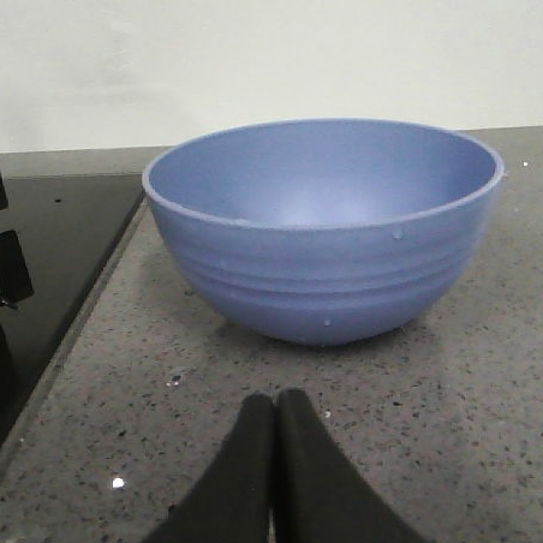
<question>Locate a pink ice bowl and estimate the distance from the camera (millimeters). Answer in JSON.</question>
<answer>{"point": null, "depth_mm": null}</answer>
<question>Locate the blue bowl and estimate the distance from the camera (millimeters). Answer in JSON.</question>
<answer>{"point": [321, 228], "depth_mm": 186}</answer>
